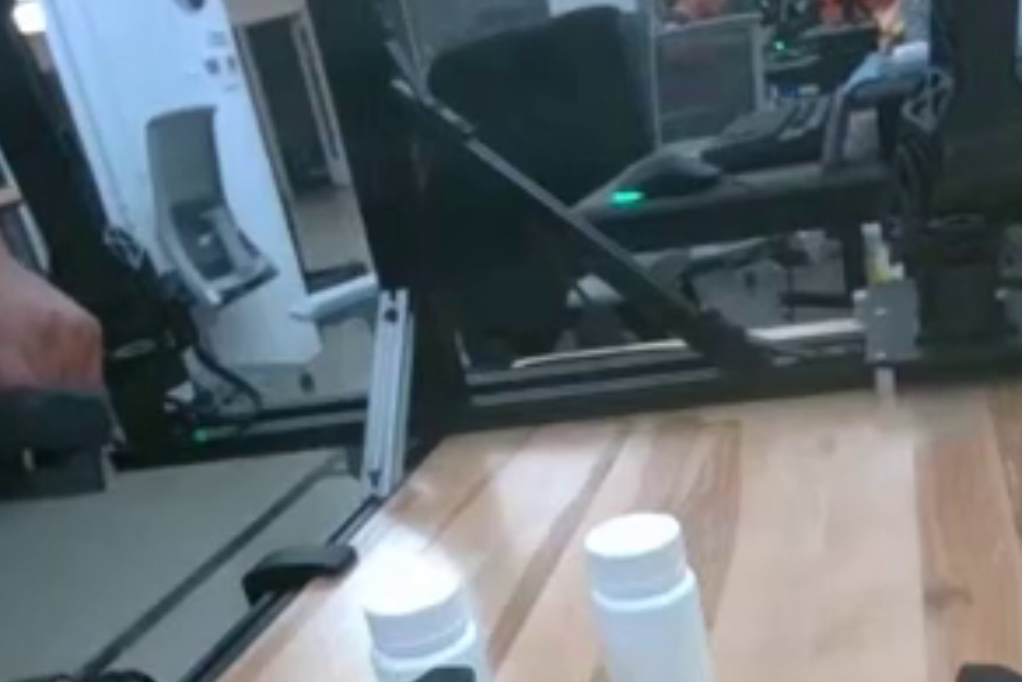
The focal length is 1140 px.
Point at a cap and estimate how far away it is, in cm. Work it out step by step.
Pixel: (631, 547)
Opposite edges: (589, 556), (684, 556)
Size in pixels = 684 - 589 = 95 px
True size ≈ 3.4 cm
Depth = focal length * true size / size in pixels = 1140 * 3.4 / 95 = 40.8 cm
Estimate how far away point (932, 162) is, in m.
0.654
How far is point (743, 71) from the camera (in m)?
2.805
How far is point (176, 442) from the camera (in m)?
0.902
